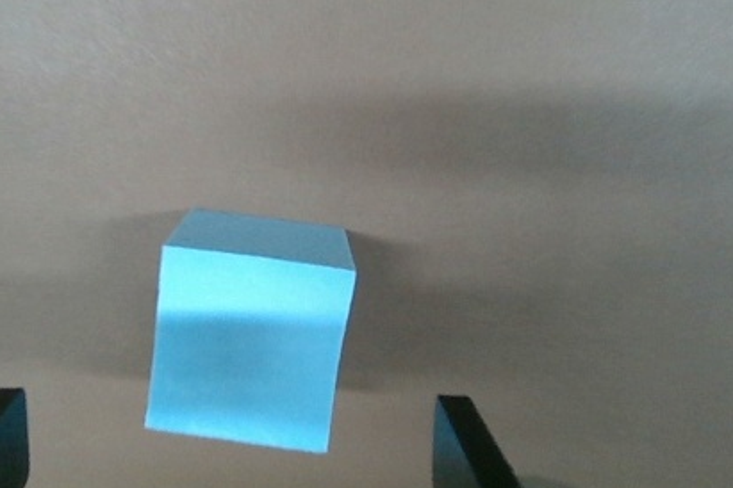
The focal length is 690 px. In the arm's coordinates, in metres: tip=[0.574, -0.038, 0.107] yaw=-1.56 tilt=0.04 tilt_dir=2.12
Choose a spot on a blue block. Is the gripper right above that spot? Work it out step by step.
Blue block: at (248, 337)
Where the gripper would land: (243, 374)
Gap right in the image ≈ 0.002 m
Gap up in the image ≈ 0.012 m
Image right, in the arm's axes = (cos(yaw), sin(yaw)) = (cos(-1.56), sin(-1.56)) = (0.011, -1.000)
Image up, in the arm's axes = (-sin(yaw), cos(yaw)) = (1.000, 0.011)
Move = gap right * image right + gap up * image up = 0.002 * (0.011, -1.000) + 0.012 * (1.000, 0.011) = (0.012, -0.002) m
Target = tip + move = (0.574, -0.038) + (0.012, -0.002) = (0.586, -0.040) m
Length of the move = sqrt(0.012^2 + (-0.002)^2) = 0.012 m
Lined up (within 0.02 m)? 0.012 < 0.02, so yes
